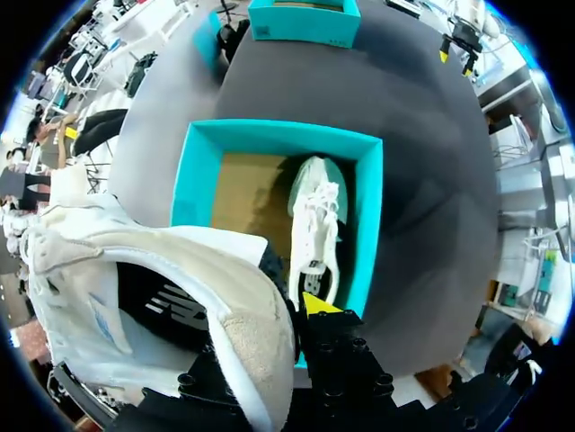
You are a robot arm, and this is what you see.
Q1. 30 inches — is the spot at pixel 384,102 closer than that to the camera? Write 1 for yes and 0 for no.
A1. 1

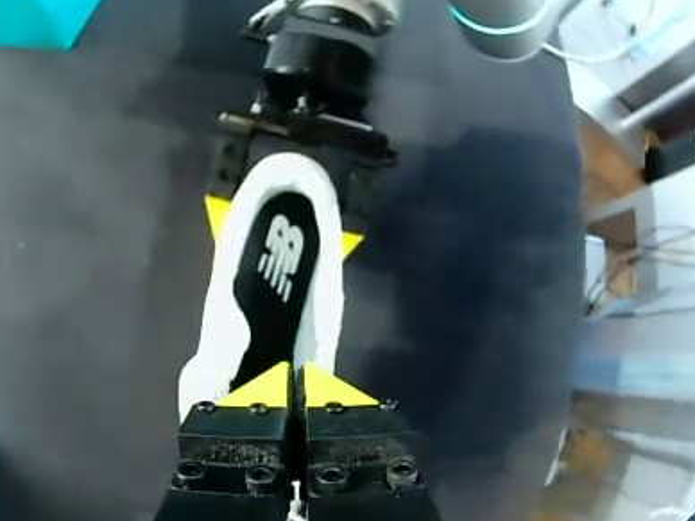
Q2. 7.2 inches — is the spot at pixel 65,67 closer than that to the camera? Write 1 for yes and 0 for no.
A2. 0

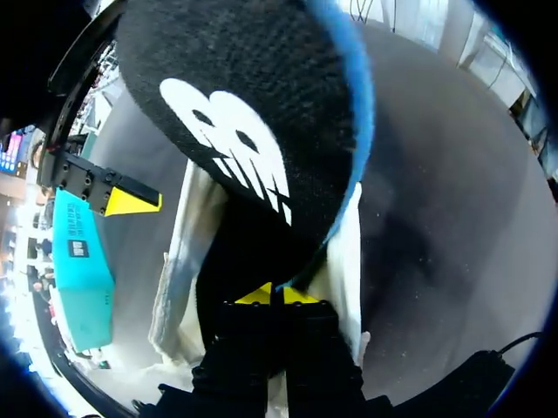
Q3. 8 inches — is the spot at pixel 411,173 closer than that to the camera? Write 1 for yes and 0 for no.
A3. 1

